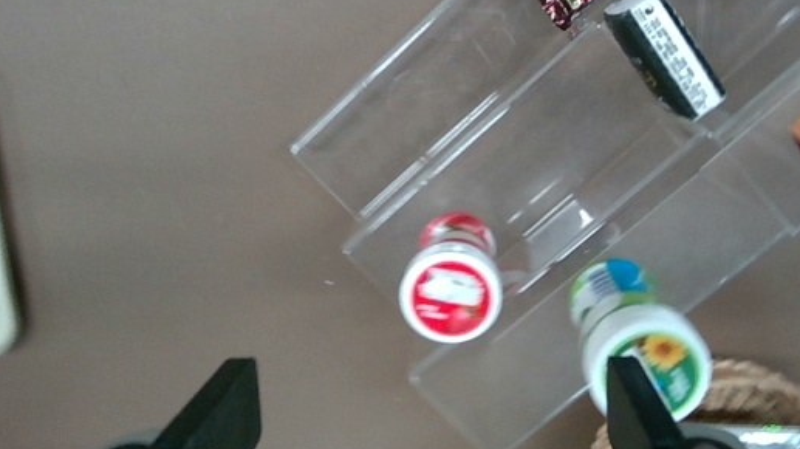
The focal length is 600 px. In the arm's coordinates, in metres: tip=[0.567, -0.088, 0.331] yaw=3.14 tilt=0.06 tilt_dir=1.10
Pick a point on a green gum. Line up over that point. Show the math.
Green gum: pixel (641, 333)
Where the gripper would land: (470, 163)
Offset right in the picture ≈ 0.081 m
Offset up in the picture ≈ -0.047 m
Picture right, in the arm's axes = (cos(yaw), sin(yaw)) = (cos(3.14), sin(3.14)) = (-1.000, 0.002)
Picture up, in the arm's axes = (-sin(yaw), cos(yaw)) = (-0.002, -1.000)
Move = offset right * picture right + offset up * picture up = 0.081 * (-1.000, 0.002) + (-0.047) * (-0.002, -1.000) = (-0.081, 0.047) m
New position = tip + move = (0.567, -0.088) + (-0.081, 0.047) = (0.486, -0.041) m
Distance to move = sqrt((-0.081)^2 + 0.047^2) = 0.094 m
Lined up before moving (within 0.02 m)? 0.094 >= 0.02, so no
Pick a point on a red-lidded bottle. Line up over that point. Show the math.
Red-lidded bottle: pixel (452, 293)
Where the gripper would land: (470, 163)
Offset right in the picture ≈ -0.007 m
Offset up in the picture ≈ -0.052 m
Picture right, in the arm's axes = (cos(yaw), sin(yaw)) = (cos(3.14), sin(3.14)) = (-1.000, 0.002)
Picture up, in the arm's axes = (-sin(yaw), cos(yaw)) = (-0.002, -1.000)
Move = offset right * picture right + offset up * picture up = -0.007 * (-1.000, 0.002) + (-0.052) * (-0.002, -1.000) = (0.007, 0.052) m
New position = tip + move = (0.567, -0.088) + (0.007, 0.052) = (0.574, -0.036) m
Distance to move = sqrt(0.007^2 + 0.052^2) = 0.052 m
Lined up before moving (within 0.02 m)? 0.052 >= 0.02, so no
